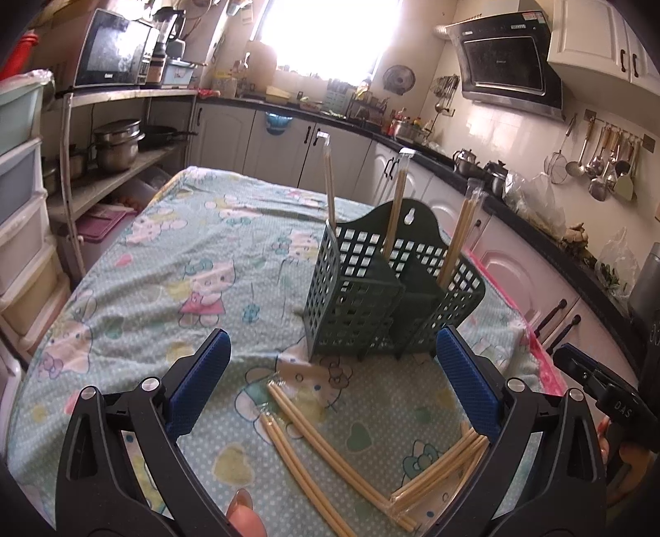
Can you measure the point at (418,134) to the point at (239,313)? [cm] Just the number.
172.0

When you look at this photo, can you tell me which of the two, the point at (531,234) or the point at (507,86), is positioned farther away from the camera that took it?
point at (507,86)

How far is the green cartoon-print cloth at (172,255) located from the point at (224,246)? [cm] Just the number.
8.1

